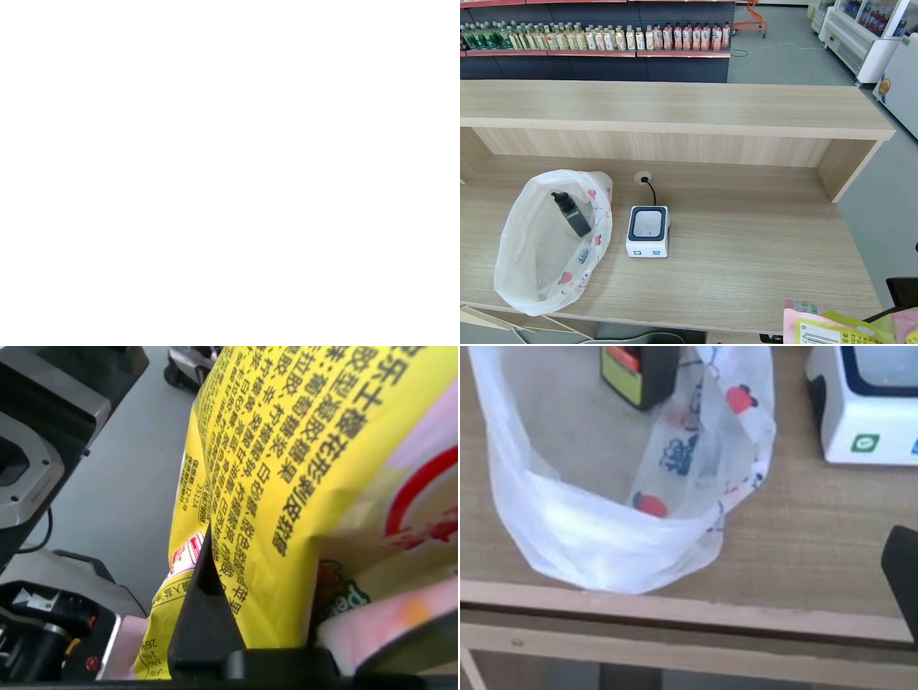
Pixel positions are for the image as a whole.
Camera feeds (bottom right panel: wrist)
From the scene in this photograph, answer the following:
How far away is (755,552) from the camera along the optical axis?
431mm

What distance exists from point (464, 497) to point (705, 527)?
0.18 metres

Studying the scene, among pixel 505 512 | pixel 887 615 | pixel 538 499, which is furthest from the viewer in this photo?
pixel 887 615

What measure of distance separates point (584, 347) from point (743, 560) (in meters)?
0.25

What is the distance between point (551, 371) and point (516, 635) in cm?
22.3

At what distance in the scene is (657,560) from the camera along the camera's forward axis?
361 mm

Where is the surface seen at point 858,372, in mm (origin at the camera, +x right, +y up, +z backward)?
(115, 100, -468)

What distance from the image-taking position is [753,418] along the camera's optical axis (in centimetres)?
44.4

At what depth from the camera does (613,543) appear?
1.099 feet

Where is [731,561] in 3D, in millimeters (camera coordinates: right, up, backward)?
(26, -31, -423)

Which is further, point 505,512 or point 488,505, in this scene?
point 488,505

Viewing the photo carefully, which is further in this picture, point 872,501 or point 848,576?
point 872,501

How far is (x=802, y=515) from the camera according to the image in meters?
0.46

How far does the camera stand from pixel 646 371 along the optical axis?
0.47 metres

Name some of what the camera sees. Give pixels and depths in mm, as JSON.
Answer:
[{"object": "bag", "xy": [589, 510], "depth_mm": 322}]

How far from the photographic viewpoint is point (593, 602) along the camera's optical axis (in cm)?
40.1

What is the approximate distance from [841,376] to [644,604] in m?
0.21

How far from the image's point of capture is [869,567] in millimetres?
435
